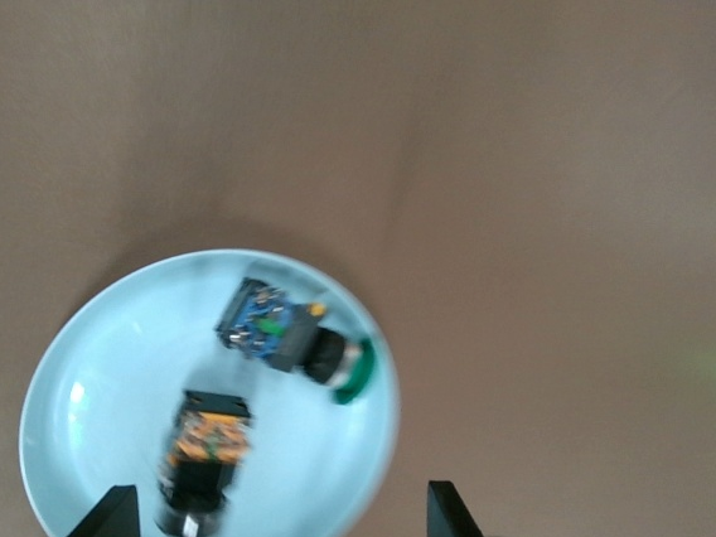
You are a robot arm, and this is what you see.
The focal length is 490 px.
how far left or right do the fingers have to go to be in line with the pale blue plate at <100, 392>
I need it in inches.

Roughly 3.7 inches to the left.

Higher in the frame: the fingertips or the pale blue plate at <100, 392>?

In the frame, the pale blue plate at <100, 392> appears higher than the fingertips.

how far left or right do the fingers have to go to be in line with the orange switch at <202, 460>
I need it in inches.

Roughly 1.8 inches to the left.

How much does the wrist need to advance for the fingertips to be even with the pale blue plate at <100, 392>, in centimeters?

Close to 7.1 centimeters.

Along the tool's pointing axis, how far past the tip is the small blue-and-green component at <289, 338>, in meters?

0.072 meters along the approach axis.

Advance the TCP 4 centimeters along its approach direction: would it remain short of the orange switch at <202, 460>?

Yes.

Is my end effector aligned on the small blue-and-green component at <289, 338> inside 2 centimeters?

No.

